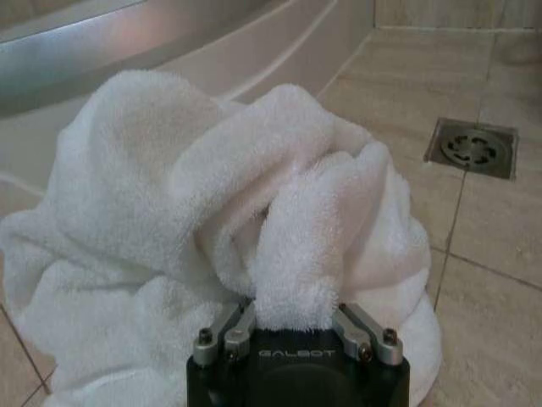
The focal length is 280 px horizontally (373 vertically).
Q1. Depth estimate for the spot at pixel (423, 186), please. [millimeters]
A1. approximately 378 mm

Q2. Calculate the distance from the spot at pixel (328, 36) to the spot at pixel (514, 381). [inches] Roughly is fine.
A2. approximately 20 in

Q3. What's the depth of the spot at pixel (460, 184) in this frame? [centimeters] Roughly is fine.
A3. approximately 37 cm

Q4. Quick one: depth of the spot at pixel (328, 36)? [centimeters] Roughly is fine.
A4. approximately 56 cm

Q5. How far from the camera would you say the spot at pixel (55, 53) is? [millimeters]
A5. approximately 330 mm

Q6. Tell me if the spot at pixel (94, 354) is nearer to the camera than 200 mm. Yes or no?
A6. yes

